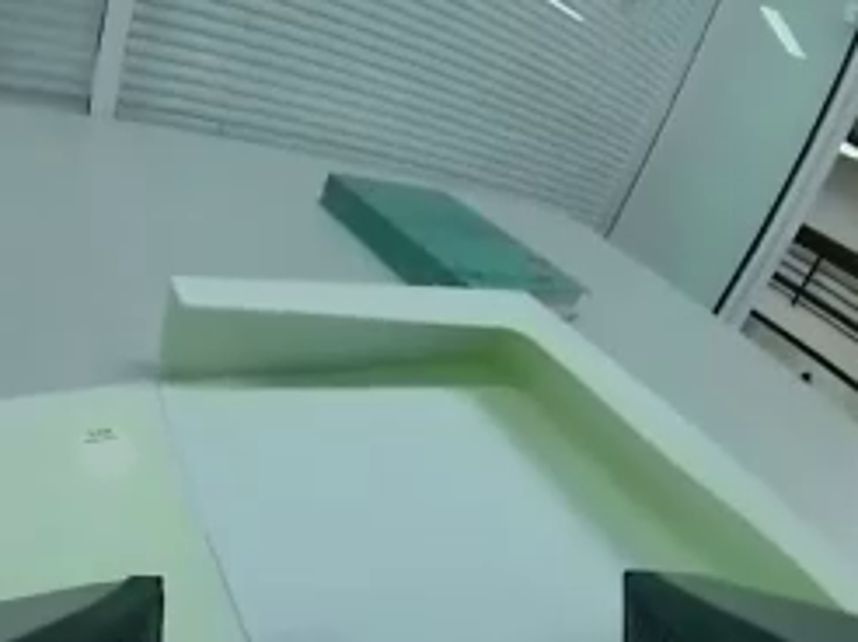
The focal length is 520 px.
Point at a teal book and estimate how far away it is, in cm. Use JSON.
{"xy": [444, 239], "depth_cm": 46.4}
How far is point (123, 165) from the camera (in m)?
0.46
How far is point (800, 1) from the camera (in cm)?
115.7
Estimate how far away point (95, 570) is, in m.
0.14
